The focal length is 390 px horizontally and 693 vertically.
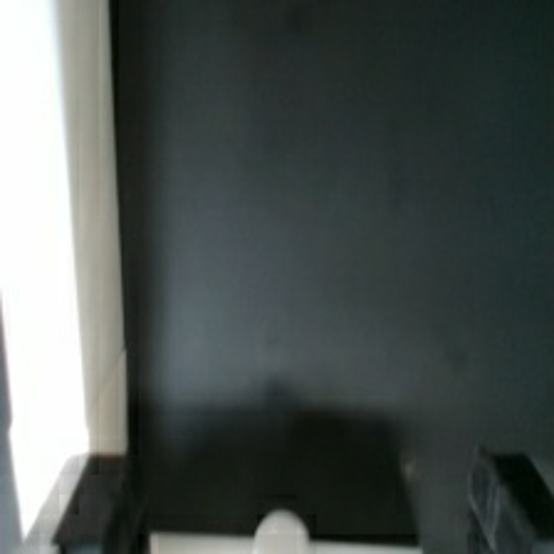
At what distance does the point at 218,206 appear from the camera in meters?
0.130

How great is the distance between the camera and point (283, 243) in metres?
0.132

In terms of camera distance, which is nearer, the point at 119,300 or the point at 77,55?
the point at 77,55

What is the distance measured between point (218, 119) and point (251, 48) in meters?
0.016

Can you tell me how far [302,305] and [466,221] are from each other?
0.186ft

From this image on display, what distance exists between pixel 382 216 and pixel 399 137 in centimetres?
1.5

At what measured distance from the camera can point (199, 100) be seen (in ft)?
0.405

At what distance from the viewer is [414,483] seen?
0.490 ft

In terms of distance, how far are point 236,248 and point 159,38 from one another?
0.044 m

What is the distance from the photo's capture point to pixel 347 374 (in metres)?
0.141

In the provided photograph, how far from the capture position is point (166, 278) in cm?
13.4

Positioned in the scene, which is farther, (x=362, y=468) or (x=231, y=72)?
(x=362, y=468)

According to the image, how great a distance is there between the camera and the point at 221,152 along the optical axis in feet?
0.415

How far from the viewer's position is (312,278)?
0.441ft

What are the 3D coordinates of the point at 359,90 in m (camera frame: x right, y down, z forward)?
(0.025, -0.032, 0.123)

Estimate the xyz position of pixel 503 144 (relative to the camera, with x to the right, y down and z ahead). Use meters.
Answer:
(0.072, -0.023, 0.126)

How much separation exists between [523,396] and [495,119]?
0.059 meters

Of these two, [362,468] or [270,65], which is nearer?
[270,65]

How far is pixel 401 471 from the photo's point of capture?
148 millimetres

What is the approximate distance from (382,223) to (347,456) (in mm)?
52

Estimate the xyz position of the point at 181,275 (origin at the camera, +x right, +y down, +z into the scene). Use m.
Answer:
(-0.034, 0.001, 0.134)
